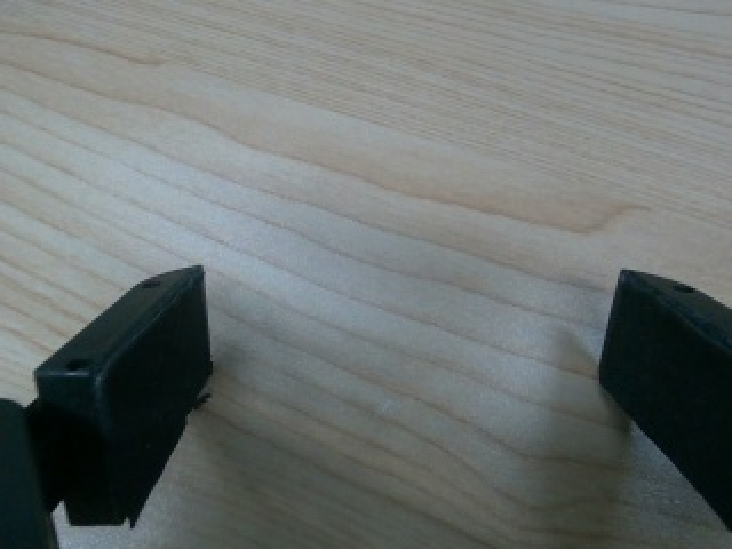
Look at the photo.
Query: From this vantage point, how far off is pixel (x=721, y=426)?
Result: 2.6 in
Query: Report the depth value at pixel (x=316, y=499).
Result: 3.7 in
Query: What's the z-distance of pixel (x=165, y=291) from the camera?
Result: 3.1 in
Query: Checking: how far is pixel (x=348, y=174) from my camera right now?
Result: 5.0 in
